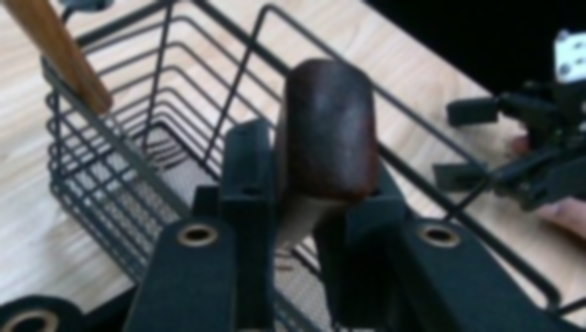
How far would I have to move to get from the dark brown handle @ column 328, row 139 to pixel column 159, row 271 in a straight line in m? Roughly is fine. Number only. 0.03
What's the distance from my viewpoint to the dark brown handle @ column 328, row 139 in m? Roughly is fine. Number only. 0.07
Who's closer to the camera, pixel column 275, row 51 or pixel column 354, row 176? pixel column 354, row 176
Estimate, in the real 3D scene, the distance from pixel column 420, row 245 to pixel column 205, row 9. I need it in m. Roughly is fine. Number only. 0.17
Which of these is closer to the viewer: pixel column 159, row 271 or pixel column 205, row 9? pixel column 159, row 271
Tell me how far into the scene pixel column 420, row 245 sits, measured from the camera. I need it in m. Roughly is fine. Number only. 0.07
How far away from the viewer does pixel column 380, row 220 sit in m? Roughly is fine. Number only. 0.08
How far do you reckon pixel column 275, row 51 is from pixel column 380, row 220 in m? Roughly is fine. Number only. 0.36
